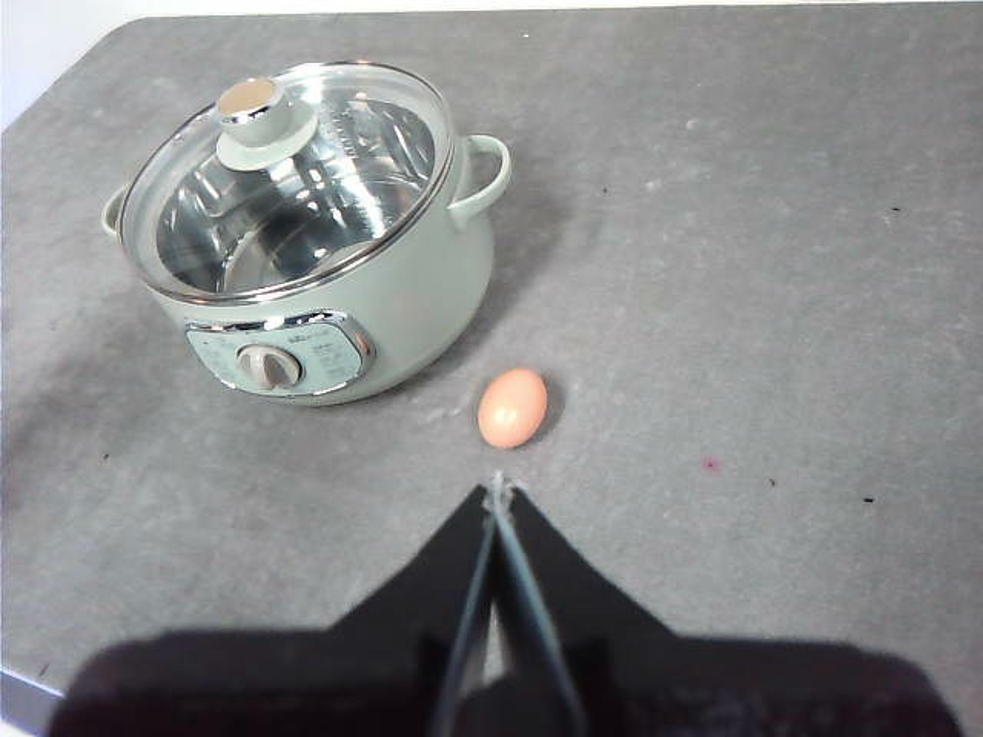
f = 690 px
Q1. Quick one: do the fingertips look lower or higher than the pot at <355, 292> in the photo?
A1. lower

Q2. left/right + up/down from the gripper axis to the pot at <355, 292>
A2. 9 centimetres to the left, then 4 centimetres down

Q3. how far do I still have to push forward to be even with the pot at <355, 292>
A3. 29 centimetres

